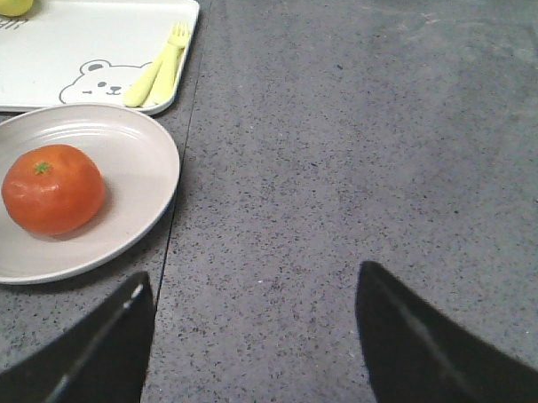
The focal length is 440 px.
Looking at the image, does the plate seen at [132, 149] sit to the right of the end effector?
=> no
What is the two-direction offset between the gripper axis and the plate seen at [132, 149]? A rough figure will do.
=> left 5 in, down 2 in
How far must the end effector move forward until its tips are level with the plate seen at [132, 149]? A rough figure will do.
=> 12 in
